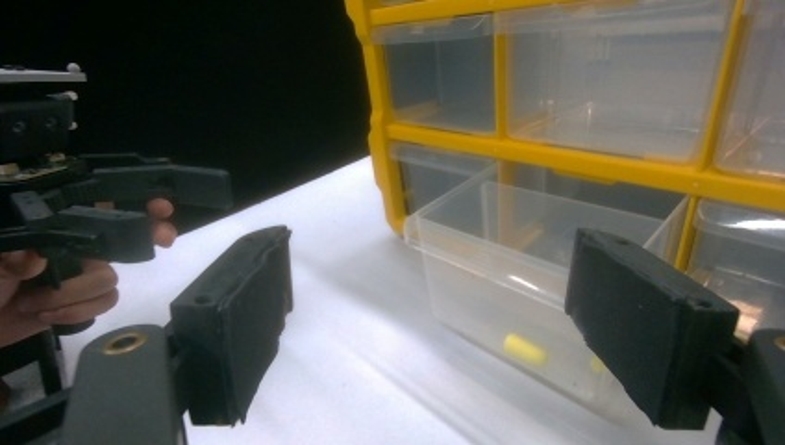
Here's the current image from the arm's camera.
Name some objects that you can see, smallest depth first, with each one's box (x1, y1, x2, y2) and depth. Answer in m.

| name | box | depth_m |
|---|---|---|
| small yellow object | [504, 334, 548, 365] | 0.227 |
| yellow storage cabinet | [346, 0, 785, 415] | 0.282 |

